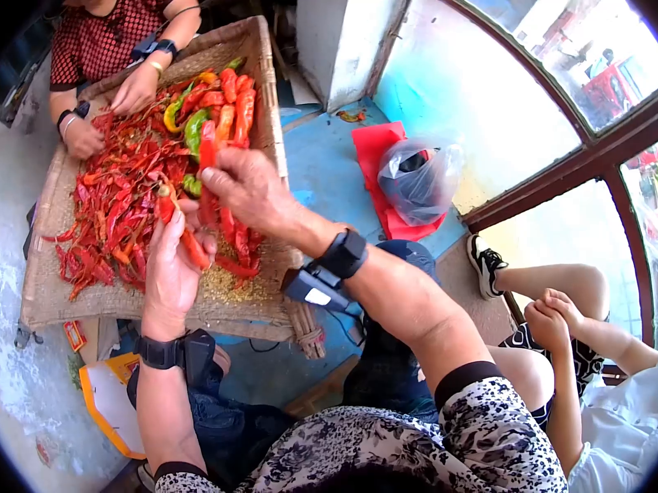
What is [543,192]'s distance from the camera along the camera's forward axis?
1.630ft

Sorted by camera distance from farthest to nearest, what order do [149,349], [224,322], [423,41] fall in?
[423,41]
[224,322]
[149,349]

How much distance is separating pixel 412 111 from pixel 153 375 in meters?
0.976

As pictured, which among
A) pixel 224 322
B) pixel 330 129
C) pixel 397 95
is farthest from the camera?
pixel 330 129

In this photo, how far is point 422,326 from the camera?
0.247 meters

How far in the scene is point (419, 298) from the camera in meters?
0.244

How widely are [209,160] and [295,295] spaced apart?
6.32 inches

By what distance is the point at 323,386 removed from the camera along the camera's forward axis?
0.681m

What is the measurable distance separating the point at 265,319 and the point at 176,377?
5.91 inches

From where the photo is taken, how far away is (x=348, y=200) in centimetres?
83.2

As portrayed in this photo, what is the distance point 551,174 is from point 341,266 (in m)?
0.642

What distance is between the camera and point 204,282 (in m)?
0.351

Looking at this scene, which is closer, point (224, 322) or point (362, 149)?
point (224, 322)

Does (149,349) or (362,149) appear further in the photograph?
(362,149)

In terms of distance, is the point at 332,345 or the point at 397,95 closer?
the point at 332,345

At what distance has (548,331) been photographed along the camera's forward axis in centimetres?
32.4

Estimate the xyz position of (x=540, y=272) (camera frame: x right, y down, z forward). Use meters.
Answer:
(0.657, 0.077, 0.579)

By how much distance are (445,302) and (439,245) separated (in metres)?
0.668

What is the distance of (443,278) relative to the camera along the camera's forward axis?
796mm

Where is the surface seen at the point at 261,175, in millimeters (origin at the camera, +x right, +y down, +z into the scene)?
(-61, -64, 217)

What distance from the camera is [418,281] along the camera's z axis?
9.75 inches

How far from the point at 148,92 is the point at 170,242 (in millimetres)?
321

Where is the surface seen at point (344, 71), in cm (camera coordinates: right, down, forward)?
(4.8, -59.3, 70.4)
